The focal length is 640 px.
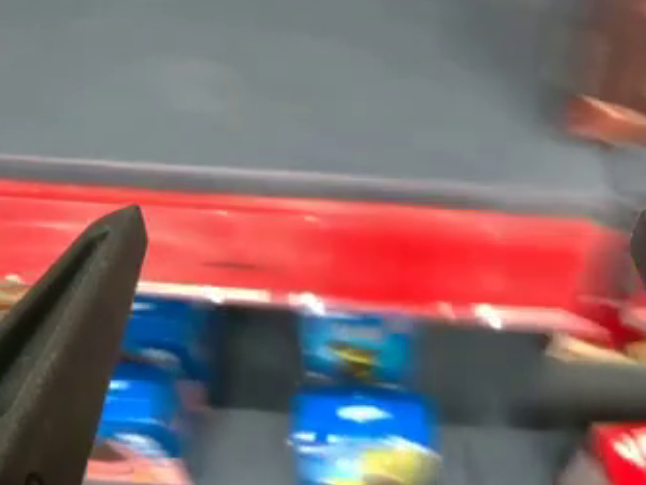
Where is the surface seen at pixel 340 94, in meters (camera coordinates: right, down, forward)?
(0.007, -0.059, 0.251)

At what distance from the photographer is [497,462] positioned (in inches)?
22.53

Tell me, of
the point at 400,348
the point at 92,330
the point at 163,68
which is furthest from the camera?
the point at 400,348

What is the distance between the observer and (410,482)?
499 mm

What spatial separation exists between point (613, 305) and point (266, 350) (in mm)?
445

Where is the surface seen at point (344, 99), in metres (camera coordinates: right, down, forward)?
(0.009, -0.056, 0.248)

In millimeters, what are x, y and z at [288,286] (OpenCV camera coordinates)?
(-12, 16, 234)

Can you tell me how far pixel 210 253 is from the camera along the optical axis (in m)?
0.231

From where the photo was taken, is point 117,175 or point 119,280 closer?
point 119,280

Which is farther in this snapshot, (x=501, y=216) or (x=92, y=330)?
(x=501, y=216)

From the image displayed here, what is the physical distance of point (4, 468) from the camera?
2.83 inches

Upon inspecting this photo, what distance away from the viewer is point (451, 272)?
0.734 ft

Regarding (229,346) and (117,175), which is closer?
(117,175)

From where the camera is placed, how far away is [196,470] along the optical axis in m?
0.565

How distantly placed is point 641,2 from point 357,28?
0.125 metres

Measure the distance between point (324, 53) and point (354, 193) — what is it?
0.256 ft

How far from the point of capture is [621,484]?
17.73 inches

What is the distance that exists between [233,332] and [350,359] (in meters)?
0.134

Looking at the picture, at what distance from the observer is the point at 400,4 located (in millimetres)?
290

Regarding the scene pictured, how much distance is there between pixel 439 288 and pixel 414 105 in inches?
2.83

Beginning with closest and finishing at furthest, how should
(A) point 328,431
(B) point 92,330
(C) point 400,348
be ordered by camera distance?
(B) point 92,330
(A) point 328,431
(C) point 400,348

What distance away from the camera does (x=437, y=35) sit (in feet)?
0.900

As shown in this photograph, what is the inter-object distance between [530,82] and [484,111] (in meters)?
0.028
